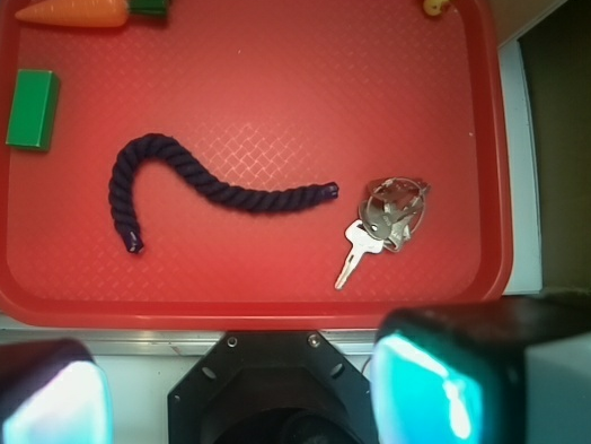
Input: How wide should I open the fingers to get around the green block? Use a full sentence.
Output: The breadth of the green block is about 3.2 centimeters.
Input: how long is the green block actually, not in the image
Use a full sentence.
Output: The length of the green block is about 6.0 centimeters.
Input: what depth is the red tray at
Use a full sentence.
Output: The estimated depth of the red tray from the camera is 27.8 centimeters.
Input: In this picture, how far from the camera is the orange carrot? Use a full sentence.
Output: In this image, the depth of the orange carrot is roughly 27.5 centimeters.
